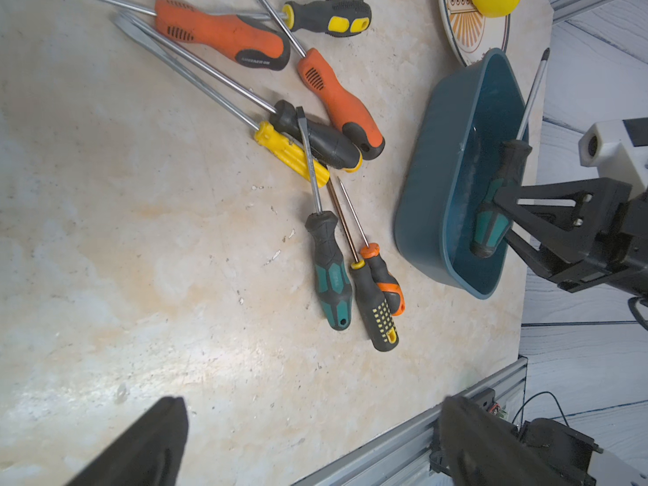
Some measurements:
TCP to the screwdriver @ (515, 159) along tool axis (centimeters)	22.6
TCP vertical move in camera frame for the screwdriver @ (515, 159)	up
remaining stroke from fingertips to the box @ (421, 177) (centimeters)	23.4
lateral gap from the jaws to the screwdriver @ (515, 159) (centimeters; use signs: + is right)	20.6
